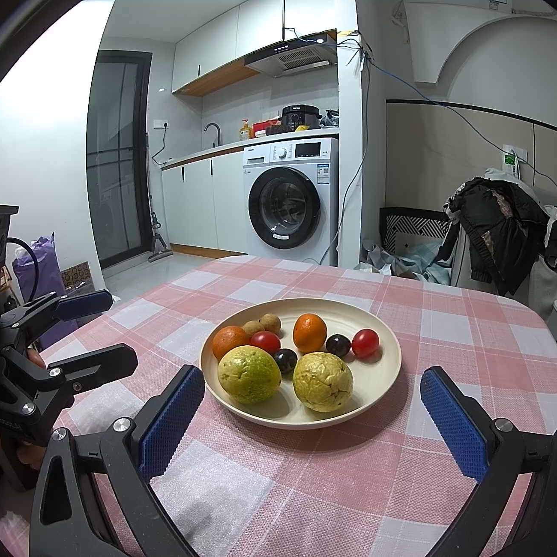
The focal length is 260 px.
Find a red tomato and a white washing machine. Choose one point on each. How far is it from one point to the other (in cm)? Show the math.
Red tomato: pixel (365, 343), depth ≈ 25.7 cm
White washing machine: pixel (289, 178), depth ≈ 135.4 cm
Offset across the image ≈ 72.6 cm
Depth offset = 135.4 - 25.7 = 109.7 cm
Distance = sqrt(offset across the image^2 + depth offset^2) = sqrt(72.6^2 + 109.7^2) = 131.5 cm
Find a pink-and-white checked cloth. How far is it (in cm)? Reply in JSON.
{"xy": [375, 484], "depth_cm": 14.3}
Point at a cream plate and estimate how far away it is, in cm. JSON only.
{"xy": [375, 375], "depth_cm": 23.8}
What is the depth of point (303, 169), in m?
1.317
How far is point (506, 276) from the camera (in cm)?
78.6
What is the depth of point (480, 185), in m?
0.873
